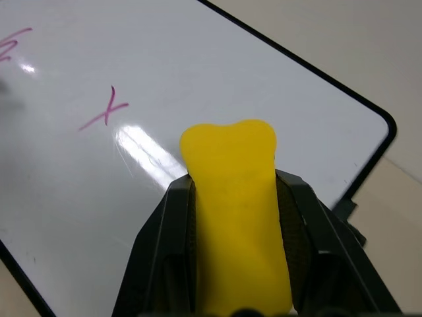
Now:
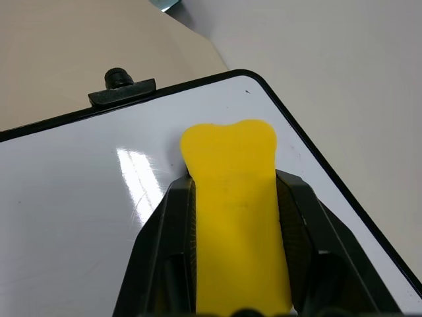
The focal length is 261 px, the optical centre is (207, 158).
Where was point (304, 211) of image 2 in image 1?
on the gripper
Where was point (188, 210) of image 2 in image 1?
on the gripper
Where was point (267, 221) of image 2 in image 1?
moved
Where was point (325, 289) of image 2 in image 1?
on the gripper
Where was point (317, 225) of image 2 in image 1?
on the gripper
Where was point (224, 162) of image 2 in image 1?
moved
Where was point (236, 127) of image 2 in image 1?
moved
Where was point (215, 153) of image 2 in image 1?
moved
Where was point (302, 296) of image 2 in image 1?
on the gripper
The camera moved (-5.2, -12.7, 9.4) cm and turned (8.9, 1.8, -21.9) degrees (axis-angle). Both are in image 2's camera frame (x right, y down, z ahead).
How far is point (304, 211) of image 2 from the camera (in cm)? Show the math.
Same point in image 1: it moves with the camera, so can't triangulate
Estimated depth: about 7.1 cm
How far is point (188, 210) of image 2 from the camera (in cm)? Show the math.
Same point in image 1: it moves with the camera, so can't triangulate
Estimated depth: about 7.5 cm
